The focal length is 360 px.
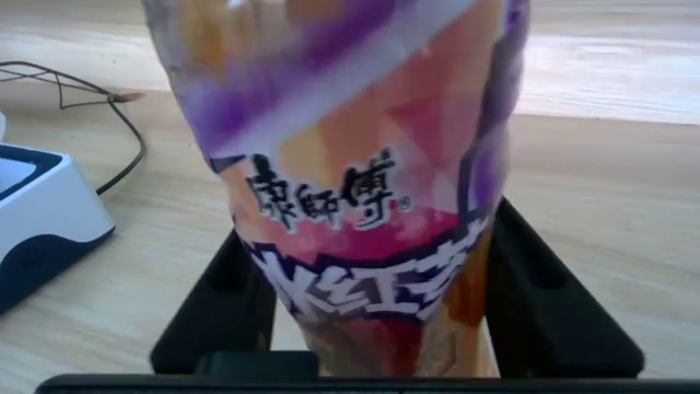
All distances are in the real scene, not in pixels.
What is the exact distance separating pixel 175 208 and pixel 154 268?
7.2 cm

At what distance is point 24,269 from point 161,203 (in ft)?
0.345

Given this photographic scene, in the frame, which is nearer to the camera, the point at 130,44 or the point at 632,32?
the point at 632,32

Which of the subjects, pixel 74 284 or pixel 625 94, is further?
pixel 625 94

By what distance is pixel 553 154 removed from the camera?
13.14 inches

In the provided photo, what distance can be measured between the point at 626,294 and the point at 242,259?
0.219 metres

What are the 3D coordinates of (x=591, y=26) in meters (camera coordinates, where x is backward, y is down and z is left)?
(-0.340, -0.168, -0.233)

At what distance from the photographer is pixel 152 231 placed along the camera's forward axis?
274 millimetres

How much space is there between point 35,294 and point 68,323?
1.71 inches

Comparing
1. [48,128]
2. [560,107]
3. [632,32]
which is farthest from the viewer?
[48,128]

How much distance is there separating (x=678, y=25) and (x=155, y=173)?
50.7 centimetres

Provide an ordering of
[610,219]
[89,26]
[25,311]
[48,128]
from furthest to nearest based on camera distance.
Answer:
1. [89,26]
2. [48,128]
3. [610,219]
4. [25,311]

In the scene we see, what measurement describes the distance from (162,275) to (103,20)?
514 millimetres

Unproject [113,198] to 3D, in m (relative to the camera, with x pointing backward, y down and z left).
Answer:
(-0.319, -0.002, 0.212)

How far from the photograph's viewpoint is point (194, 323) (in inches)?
2.96

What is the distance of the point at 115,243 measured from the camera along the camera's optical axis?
0.870 ft

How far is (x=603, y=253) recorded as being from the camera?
0.753 feet

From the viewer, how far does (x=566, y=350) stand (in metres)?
0.067

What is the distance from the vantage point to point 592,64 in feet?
1.178

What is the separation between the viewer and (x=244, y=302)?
81 mm

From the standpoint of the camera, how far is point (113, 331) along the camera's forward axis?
0.655ft

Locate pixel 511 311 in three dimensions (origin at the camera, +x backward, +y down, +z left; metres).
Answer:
(-0.085, 0.026, -0.039)

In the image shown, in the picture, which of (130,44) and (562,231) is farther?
(130,44)
